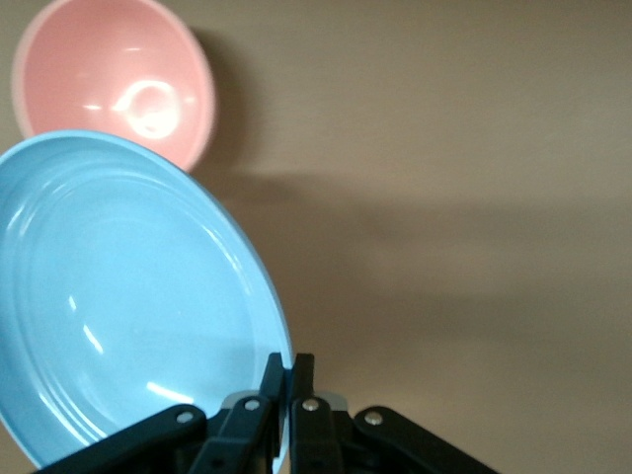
### Please tell me the depth of the blue plate seen at 128,306 as seen from the camera.
1. 35.9 cm
2. 20.2 cm
3. 11.4 cm
4. 63.6 cm
2

### How far into the scene is pixel 316,71, counting from the camera?
1. 19.4 cm
2. 8.7 cm
3. 29.0 cm
4. 13.0 cm
3

### Work out how much farther pixel 479,410 lies from the camera than pixel 214,263 does.
1. 51.4 cm
2. 33.9 cm
3. 14.8 cm
4. 22.4 cm
3

### How far off is pixel 265,210 from whoever took this picture?
1. 31.3 cm
2. 22.2 cm
1

### How far away does pixel 560,152 sit from the point where this was shot?
1. 41.5 cm
2. 28.5 cm
2

